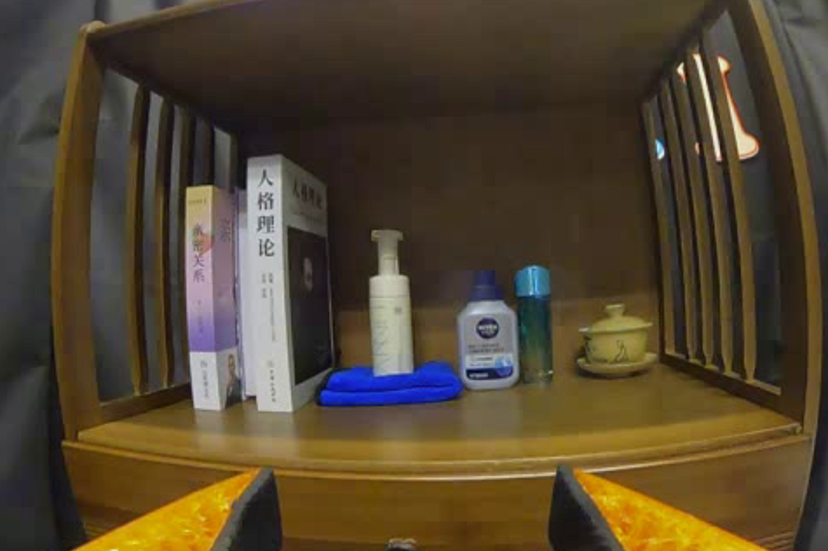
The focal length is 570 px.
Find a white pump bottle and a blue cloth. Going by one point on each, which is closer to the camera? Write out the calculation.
White pump bottle: at (391, 286), depth ≈ 60.6 cm
Blue cloth: at (352, 387), depth ≈ 52.7 cm
Compare the depths: 52.7 < 60.6
Answer: blue cloth
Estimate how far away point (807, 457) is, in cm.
30.1
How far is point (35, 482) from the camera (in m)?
0.717
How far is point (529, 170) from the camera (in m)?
0.709
